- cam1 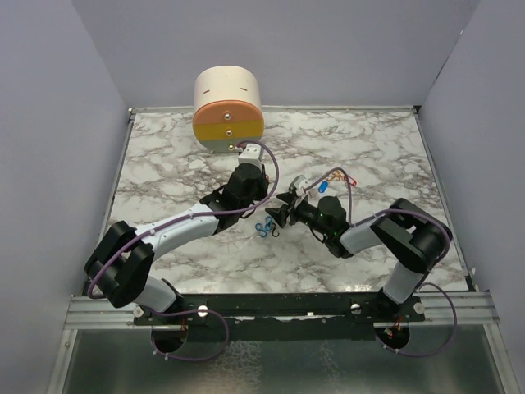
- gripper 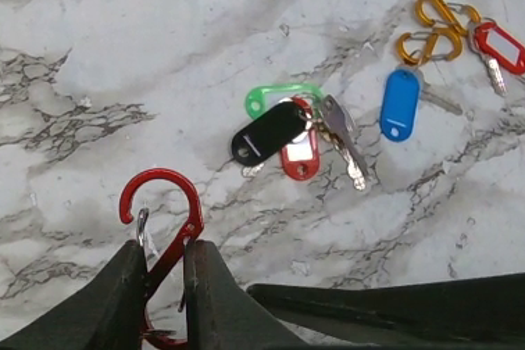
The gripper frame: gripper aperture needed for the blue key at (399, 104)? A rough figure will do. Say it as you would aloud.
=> two centimetres
